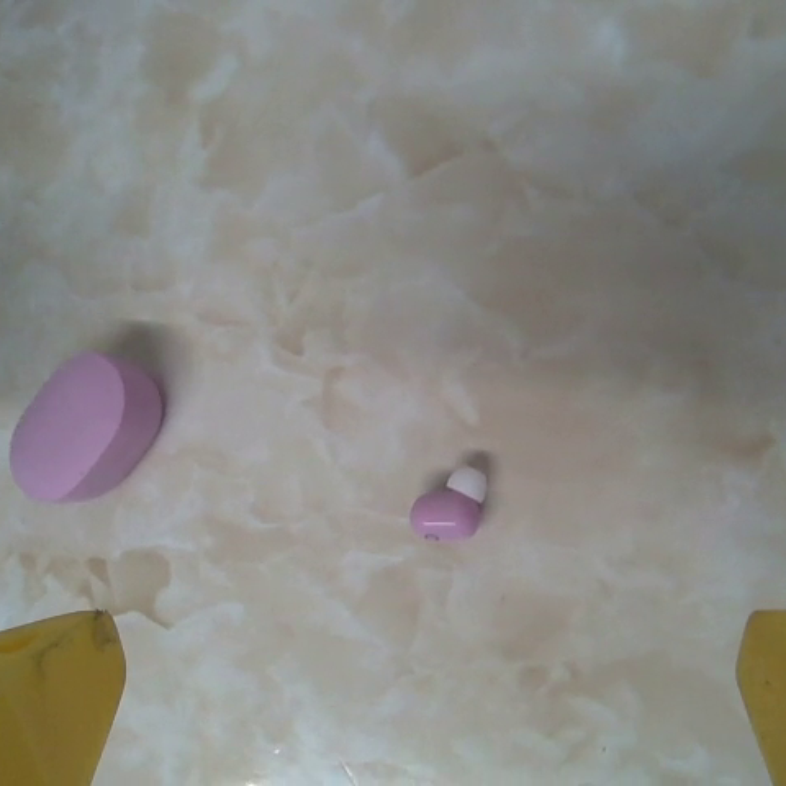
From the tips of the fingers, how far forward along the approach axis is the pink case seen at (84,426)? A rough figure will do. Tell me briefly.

About 135 mm along the axis.

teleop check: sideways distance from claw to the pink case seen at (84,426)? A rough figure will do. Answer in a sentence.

It's 123 mm left.

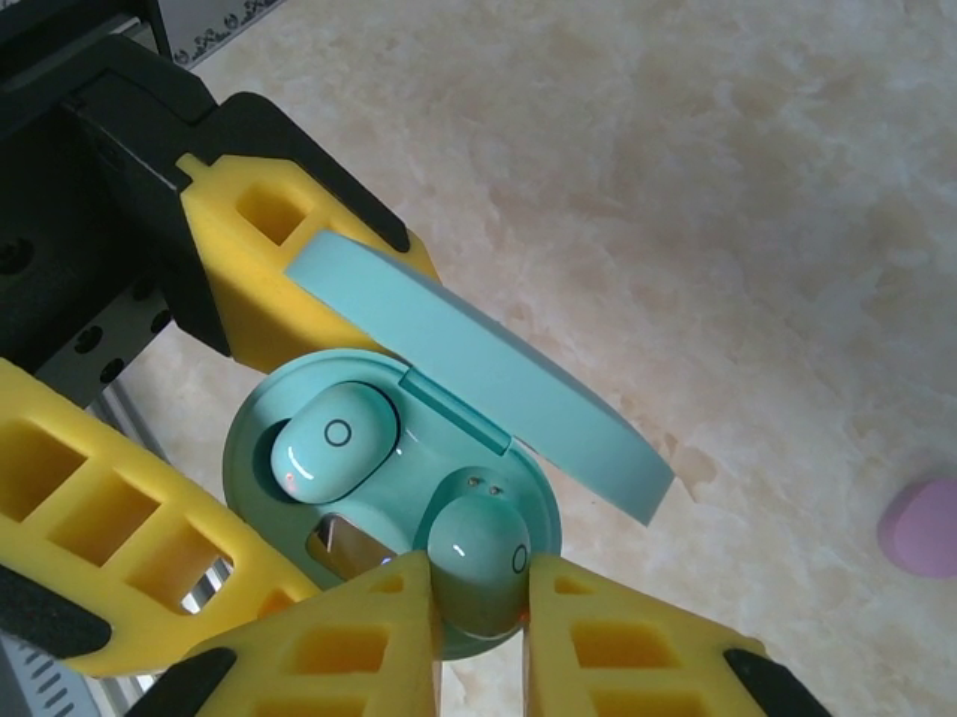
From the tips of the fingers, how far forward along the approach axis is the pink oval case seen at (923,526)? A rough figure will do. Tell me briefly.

About 183 mm along the axis.

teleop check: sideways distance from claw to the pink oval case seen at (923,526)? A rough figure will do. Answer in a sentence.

It's 248 mm right.

